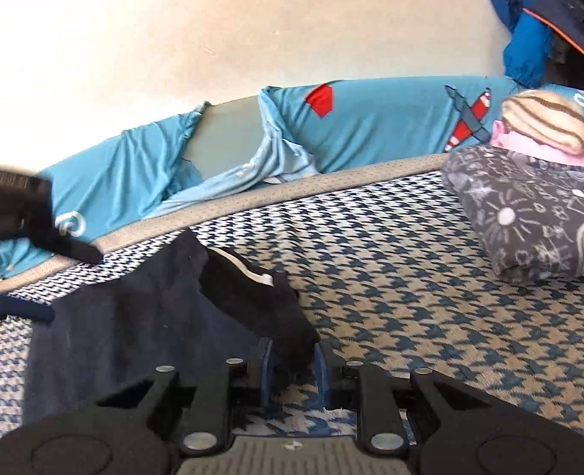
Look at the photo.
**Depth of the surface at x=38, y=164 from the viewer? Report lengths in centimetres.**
Its depth is about 49.6 cm.

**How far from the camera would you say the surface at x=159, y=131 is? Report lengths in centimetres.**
I'd estimate 47.3 cm.

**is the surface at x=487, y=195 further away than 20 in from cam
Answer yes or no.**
no

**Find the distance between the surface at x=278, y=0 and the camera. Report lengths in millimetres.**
Maybe 490 mm.

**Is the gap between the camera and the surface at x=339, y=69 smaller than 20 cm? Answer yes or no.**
no

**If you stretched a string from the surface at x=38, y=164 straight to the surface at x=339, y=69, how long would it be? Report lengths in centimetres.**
They're about 64.3 cm apart.

